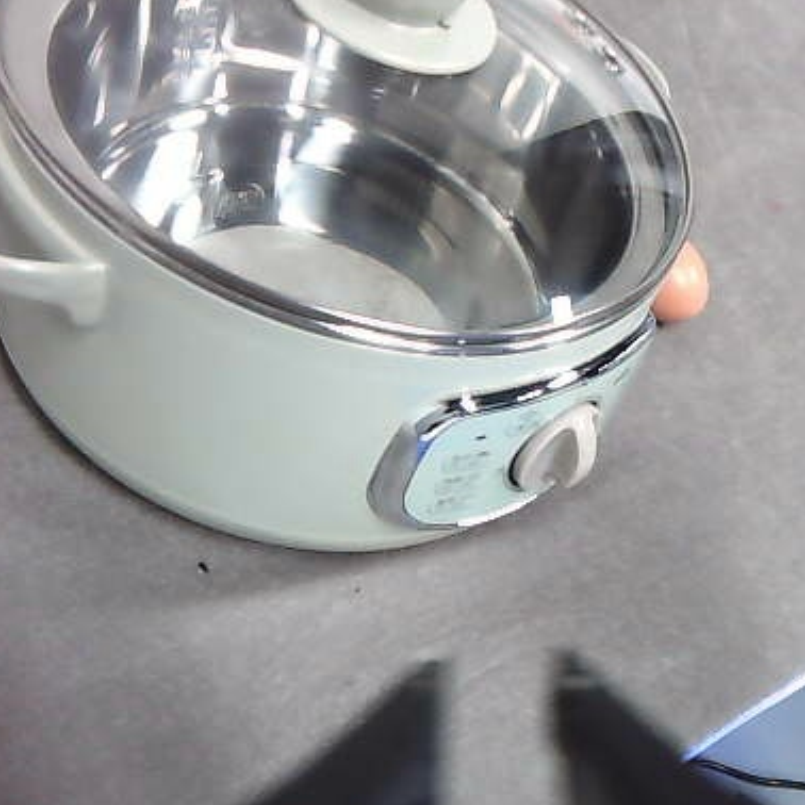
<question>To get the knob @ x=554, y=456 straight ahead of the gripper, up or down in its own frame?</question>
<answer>down</answer>
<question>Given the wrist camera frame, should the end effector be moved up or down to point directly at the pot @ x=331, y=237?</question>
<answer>up</answer>
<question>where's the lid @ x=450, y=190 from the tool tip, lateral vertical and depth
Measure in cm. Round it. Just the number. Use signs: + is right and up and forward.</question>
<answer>[-2, 5, 34]</answer>
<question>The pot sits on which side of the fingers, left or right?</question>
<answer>left</answer>
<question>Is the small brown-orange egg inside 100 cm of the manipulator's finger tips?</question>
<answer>Yep.</answer>
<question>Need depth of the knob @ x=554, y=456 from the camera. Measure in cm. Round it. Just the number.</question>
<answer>34</answer>
